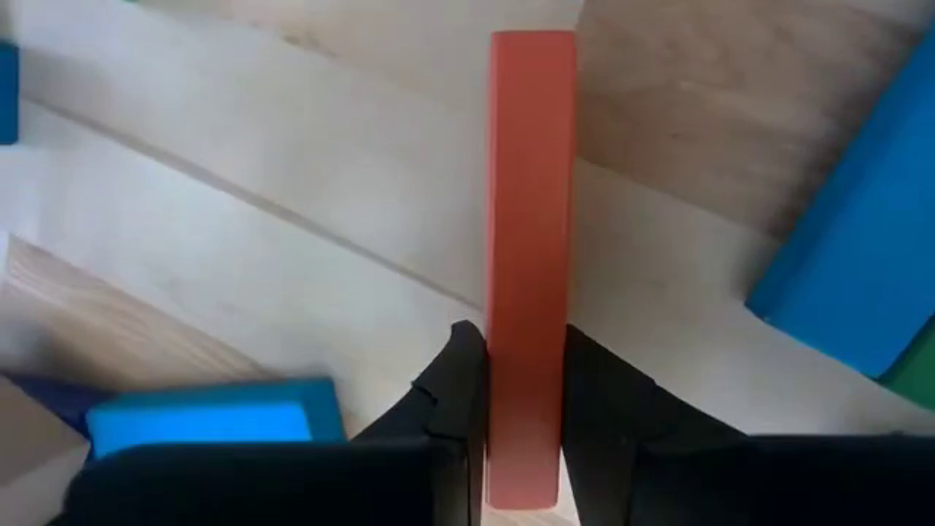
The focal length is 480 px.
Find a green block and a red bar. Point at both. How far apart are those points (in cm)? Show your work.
Green block: at (907, 379), depth ≈ 8.9 cm
Red bar: at (533, 53), depth ≈ 7.7 cm
Difference in the image plane ≈ 9.2 cm
Depth difference = 8.9 − 7.7 = 1.2 cm
Total distance = √(difference in the image plane² + depth difference²) = √(9.2² + 1.2²) = 9.3 cm
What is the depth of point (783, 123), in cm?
9.8
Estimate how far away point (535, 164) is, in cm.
8.1
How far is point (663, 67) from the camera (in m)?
0.10
